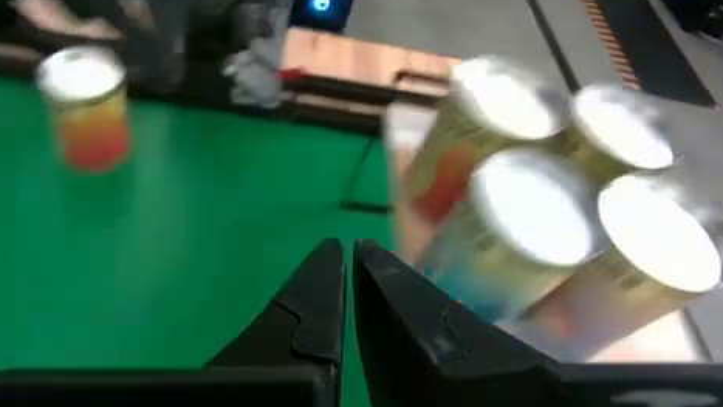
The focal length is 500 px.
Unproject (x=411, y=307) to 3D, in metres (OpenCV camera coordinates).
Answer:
(0.007, 0.015, 0.075)

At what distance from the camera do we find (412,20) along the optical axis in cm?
233.2

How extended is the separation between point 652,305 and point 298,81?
17.66 inches

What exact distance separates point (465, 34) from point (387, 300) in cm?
249.0

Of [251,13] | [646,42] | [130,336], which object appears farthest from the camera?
[646,42]

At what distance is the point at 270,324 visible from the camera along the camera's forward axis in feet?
0.22

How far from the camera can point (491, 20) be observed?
2.53m

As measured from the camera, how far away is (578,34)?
266.0 centimetres

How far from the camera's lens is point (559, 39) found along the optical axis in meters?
2.57

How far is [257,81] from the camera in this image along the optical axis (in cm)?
56.5

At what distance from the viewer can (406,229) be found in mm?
347

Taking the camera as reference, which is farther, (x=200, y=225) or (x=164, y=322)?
(x=200, y=225)

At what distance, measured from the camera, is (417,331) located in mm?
68

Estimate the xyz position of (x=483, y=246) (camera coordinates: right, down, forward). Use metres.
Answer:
(0.056, 0.020, 0.244)

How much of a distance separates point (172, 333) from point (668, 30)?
11.011 feet

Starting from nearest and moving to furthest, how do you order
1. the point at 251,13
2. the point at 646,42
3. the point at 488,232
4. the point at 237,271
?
the point at 488,232
the point at 237,271
the point at 251,13
the point at 646,42

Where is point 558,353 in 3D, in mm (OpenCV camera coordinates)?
(91, 70, 250)

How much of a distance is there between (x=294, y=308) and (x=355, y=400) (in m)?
0.37

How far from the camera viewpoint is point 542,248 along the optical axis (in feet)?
0.74

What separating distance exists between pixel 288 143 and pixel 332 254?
0.48 m

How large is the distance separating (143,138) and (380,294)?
49.7 centimetres

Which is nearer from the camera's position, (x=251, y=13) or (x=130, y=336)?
(x=130, y=336)

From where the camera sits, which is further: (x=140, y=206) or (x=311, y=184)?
(x=311, y=184)
